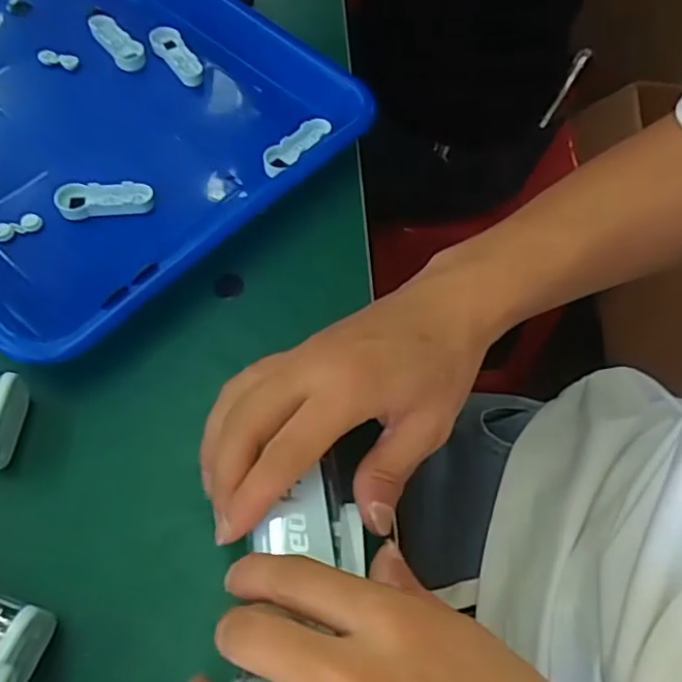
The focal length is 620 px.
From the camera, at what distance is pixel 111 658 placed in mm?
249

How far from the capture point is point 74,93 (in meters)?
0.384

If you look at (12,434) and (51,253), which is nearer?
(12,434)

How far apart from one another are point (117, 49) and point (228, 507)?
12.26 inches

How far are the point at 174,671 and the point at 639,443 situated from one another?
25.6cm

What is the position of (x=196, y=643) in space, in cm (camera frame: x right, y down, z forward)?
(-5.9, 12.4, 25.6)

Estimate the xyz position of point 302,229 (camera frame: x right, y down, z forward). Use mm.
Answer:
(-21, -61, 344)

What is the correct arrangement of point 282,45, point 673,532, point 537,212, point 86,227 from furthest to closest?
point 282,45 > point 86,227 > point 537,212 > point 673,532

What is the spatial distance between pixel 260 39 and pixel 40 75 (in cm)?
13.7

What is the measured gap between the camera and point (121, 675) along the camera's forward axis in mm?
247

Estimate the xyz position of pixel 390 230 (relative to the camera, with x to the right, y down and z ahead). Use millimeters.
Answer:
(57, -129, 730)

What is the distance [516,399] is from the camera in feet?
1.527

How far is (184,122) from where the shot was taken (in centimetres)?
39.0

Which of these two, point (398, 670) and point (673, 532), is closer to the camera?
point (398, 670)

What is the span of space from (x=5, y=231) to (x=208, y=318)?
11.6cm

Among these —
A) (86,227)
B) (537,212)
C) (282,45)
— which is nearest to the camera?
(537,212)

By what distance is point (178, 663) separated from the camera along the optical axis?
9.92 inches

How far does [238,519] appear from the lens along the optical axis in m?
0.234

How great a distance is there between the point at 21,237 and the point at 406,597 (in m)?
0.270

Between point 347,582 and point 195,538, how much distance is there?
95 mm

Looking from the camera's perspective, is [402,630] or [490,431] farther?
[490,431]

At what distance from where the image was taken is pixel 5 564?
25.6cm

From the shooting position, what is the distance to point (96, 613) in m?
0.254
